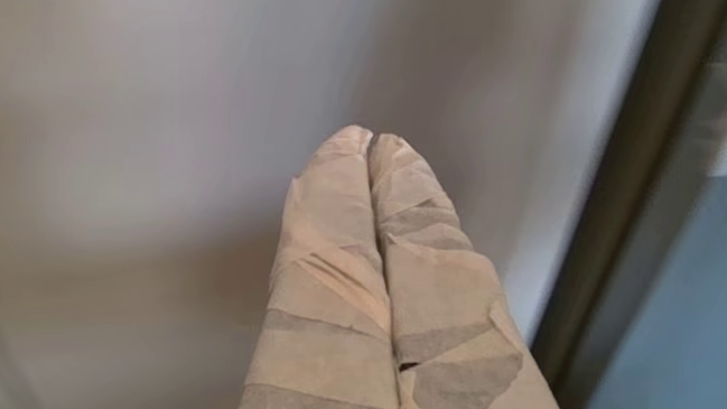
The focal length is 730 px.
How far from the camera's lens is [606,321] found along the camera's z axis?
0.768 meters

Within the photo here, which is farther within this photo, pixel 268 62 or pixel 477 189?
pixel 477 189

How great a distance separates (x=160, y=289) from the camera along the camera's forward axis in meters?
0.556

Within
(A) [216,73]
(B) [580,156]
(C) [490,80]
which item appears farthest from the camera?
(B) [580,156]

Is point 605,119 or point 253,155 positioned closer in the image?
point 253,155

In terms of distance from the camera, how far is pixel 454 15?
18.95 inches

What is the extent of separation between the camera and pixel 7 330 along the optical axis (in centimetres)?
52.0

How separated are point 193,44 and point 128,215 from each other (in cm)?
13.9

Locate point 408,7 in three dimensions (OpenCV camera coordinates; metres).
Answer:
(0.025, -0.123, 0.463)

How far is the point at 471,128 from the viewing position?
56.3 centimetres

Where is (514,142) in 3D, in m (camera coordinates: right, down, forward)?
(0.115, -0.049, 0.595)

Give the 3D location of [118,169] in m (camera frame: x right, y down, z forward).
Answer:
(-0.161, -0.022, 0.459)

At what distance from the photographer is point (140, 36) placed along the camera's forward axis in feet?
1.319

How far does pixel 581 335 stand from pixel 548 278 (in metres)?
0.092

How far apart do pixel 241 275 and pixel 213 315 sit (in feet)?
0.165

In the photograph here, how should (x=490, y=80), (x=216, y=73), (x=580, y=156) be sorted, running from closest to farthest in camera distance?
(x=216, y=73) → (x=490, y=80) → (x=580, y=156)

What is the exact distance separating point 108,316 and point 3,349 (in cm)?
8.0

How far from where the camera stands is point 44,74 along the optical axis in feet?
1.292

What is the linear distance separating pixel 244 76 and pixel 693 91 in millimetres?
352

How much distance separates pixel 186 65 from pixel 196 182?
95 mm

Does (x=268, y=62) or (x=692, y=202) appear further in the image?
(x=692, y=202)

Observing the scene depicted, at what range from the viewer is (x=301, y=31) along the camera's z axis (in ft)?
1.455

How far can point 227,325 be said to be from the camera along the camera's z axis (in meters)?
0.620
